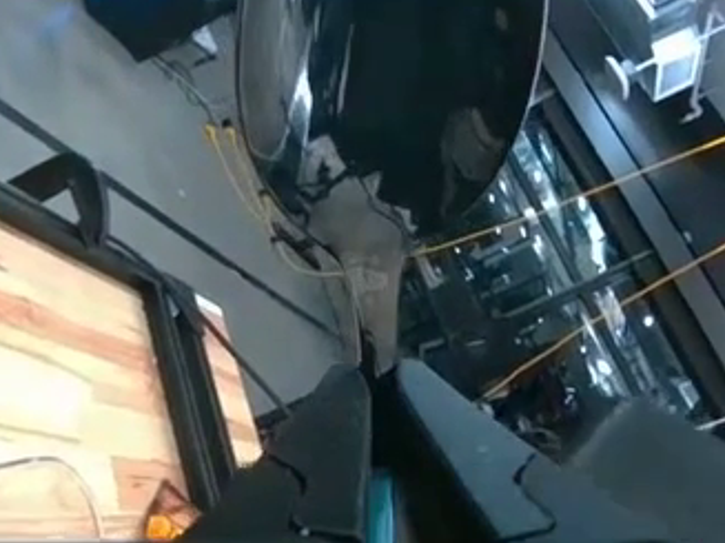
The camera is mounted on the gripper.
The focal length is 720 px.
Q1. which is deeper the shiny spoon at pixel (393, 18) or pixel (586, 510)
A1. In this photo, of the shiny spoon at pixel (393, 18) and pixel (586, 510), the more distant one is the shiny spoon at pixel (393, 18).

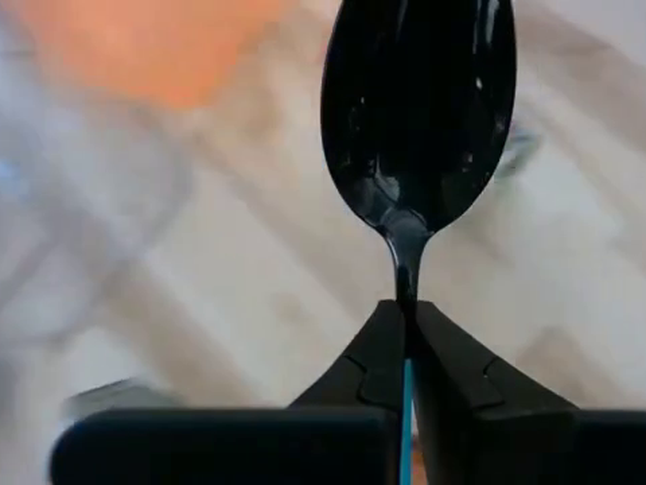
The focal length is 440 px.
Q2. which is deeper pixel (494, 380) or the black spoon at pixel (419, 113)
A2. In this photo, of pixel (494, 380) and the black spoon at pixel (419, 113), the more distant one is the black spoon at pixel (419, 113).

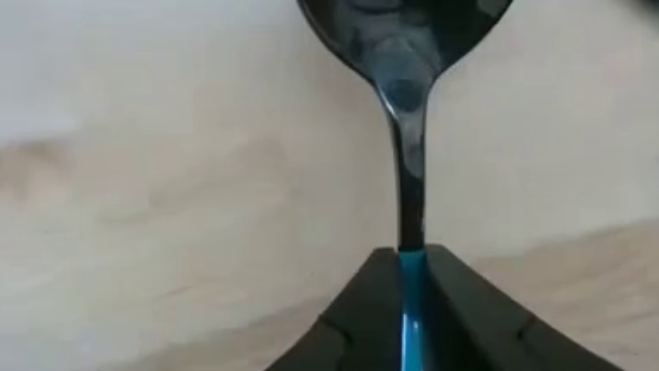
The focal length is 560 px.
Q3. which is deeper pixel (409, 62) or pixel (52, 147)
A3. In this photo, of pixel (409, 62) and pixel (52, 147), the more distant one is pixel (52, 147).

